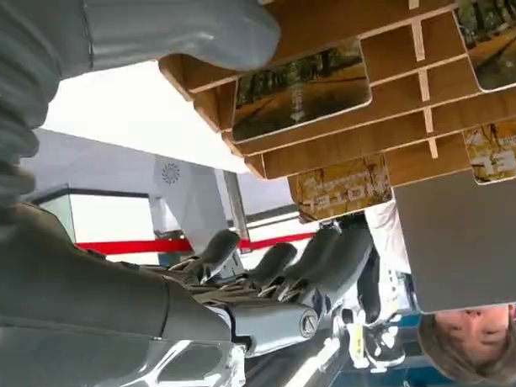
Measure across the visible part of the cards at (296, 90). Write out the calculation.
Actual span ≈ 5.3 cm
Endpoints: (233, 112), (366, 68)
Span in pixels = sqrt((366 - 233)^2 + (112 - 68)^2) = 140 px
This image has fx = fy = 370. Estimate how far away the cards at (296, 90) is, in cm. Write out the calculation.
Depth = focal length * actual span / span in pixels = 370 * 5.3 / 140 = 14.0 cm
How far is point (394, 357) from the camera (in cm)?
212.0
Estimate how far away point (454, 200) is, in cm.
32.6
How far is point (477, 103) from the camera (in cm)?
18.6
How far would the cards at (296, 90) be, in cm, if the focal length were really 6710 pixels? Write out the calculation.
Depth = focal length * actual span / span in pixels = 6710 * 5.3 / 140 = 254.0 cm
